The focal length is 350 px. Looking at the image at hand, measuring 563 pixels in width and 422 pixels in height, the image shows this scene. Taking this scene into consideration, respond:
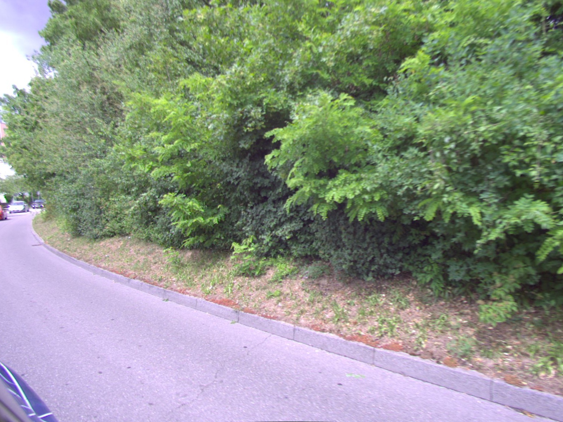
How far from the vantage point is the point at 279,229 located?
5.62 meters

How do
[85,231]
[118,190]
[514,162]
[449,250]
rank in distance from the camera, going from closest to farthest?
[514,162] → [449,250] → [118,190] → [85,231]

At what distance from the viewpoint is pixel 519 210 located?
8.24ft

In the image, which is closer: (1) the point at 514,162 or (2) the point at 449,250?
(1) the point at 514,162

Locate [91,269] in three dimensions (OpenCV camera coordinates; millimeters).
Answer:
(-4648, 1388, 8787)

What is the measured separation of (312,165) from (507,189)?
2270 mm

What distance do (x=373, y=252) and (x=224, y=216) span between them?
291 centimetres

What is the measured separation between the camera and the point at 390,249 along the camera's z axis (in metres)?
4.01

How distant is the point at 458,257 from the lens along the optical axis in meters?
3.46

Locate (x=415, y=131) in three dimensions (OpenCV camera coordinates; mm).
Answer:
(1283, -741, 3311)

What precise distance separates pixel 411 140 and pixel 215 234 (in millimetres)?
3956

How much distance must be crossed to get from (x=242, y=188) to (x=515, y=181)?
12.2 feet

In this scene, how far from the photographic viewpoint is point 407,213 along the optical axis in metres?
3.67

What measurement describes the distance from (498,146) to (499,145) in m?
0.08

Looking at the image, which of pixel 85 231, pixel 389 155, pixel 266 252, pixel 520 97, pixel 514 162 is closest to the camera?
pixel 520 97

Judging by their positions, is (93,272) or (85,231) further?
(85,231)

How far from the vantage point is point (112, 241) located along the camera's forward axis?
10315mm

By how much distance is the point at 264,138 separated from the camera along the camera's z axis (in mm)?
5182

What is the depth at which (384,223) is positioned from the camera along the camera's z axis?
3.98 meters

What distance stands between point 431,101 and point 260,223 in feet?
11.3

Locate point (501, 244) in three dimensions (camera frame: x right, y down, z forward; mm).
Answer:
(1916, 286, 2977)

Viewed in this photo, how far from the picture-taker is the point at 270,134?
4.89m

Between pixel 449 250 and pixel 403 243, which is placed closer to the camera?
pixel 449 250
